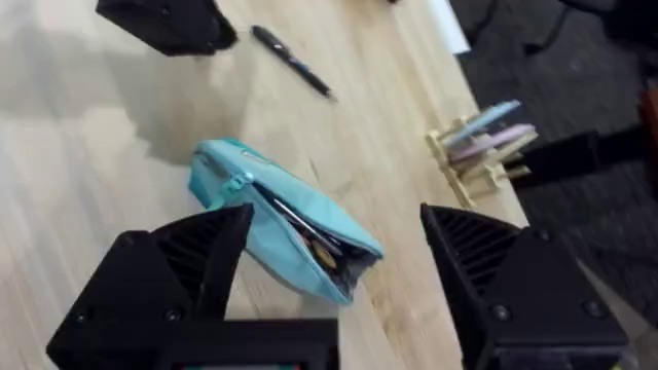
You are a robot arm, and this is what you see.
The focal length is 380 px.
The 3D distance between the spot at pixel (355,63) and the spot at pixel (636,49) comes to 120 inches.
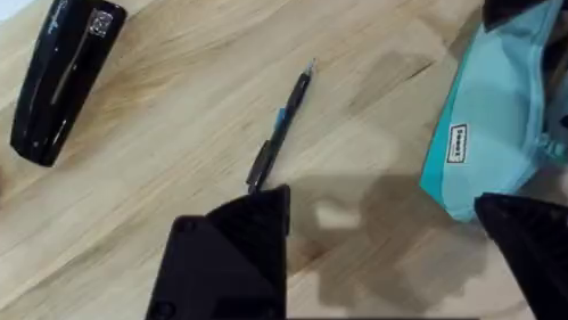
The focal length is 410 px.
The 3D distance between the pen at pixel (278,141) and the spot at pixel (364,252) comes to 5 inches.
